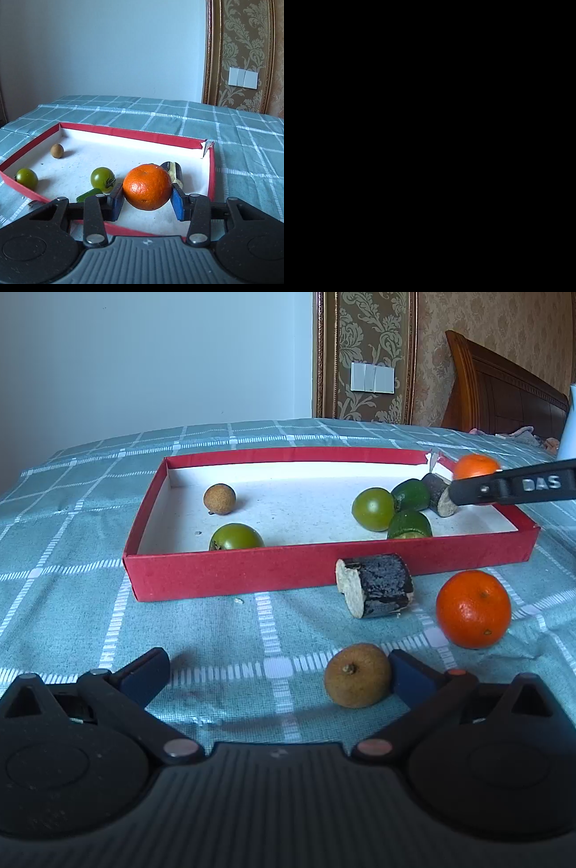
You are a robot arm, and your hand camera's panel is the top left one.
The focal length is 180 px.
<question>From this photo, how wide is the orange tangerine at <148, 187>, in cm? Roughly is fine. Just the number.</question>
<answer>4</answer>
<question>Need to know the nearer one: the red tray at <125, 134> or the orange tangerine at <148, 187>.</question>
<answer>orange tangerine</answer>
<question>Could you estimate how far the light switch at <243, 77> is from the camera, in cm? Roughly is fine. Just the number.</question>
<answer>73</answer>
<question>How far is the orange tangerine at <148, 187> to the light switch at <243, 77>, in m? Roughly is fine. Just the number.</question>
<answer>0.85</answer>
